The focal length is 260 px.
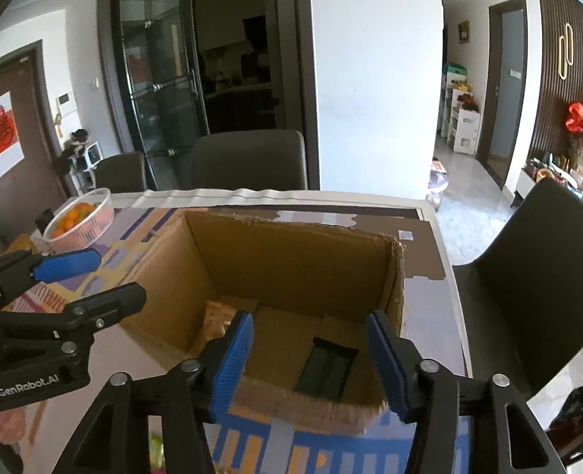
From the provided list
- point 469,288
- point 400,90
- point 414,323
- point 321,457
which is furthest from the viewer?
point 400,90

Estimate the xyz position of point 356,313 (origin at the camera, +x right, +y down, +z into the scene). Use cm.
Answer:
(7.3, 8.8, 27.9)

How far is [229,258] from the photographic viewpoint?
0.950 ft

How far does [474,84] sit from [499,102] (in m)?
0.47

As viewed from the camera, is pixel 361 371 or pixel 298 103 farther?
pixel 298 103

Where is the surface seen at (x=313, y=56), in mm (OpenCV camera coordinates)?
(82, -825, 966)

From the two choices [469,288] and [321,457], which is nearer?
[321,457]

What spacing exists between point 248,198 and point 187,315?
1.153 feet

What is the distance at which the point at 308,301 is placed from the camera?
0.960 feet

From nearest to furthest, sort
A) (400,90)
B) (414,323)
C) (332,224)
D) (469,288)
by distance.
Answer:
1. (414,323)
2. (332,224)
3. (469,288)
4. (400,90)

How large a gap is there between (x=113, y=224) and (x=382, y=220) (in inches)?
26.58

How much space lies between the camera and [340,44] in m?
0.90

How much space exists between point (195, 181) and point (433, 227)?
0.67m

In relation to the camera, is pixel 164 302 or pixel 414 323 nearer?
pixel 164 302

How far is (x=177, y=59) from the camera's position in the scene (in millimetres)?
1199

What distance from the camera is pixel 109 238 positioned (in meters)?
0.53

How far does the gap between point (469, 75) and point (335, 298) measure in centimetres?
387.3

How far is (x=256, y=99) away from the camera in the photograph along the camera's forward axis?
9.721ft

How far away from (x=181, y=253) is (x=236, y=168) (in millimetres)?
488

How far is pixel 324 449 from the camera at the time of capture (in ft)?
0.62

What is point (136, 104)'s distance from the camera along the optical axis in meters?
1.47

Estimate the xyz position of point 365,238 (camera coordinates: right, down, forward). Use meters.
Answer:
(0.062, 0.001, 0.211)

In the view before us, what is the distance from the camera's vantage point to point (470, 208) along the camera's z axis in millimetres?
1717
